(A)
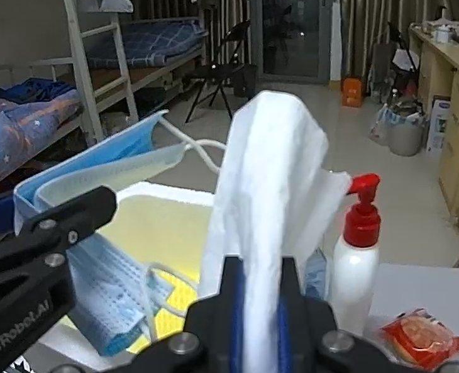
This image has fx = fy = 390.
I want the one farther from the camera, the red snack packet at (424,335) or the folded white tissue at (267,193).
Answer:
the red snack packet
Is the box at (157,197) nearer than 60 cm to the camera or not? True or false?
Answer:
true
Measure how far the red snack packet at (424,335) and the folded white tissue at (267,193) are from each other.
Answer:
29.3 cm
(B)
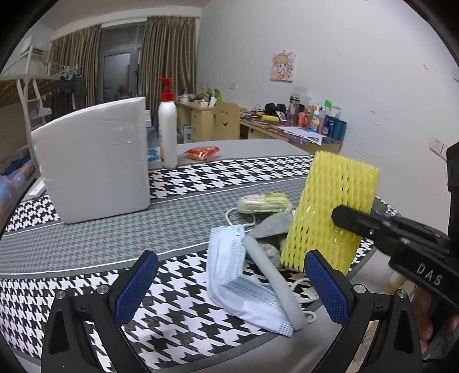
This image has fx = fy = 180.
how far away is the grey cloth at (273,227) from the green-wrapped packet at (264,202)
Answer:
4.7 cm
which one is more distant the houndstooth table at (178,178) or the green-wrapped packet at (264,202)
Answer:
the houndstooth table
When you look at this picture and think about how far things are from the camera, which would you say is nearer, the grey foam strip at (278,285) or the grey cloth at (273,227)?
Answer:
the grey foam strip
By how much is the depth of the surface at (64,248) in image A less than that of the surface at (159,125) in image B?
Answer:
18.3 cm
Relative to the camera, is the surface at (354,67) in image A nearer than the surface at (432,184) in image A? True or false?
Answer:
false
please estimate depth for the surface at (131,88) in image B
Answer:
263.5 cm
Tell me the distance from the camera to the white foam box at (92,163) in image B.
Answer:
17.3 cm
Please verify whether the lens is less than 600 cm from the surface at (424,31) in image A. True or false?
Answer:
true
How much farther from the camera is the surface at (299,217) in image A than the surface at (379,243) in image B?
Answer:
5.0 cm
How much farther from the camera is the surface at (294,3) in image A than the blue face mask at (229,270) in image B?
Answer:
326.6 cm
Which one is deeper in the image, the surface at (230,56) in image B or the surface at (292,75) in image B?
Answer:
the surface at (230,56) in image B
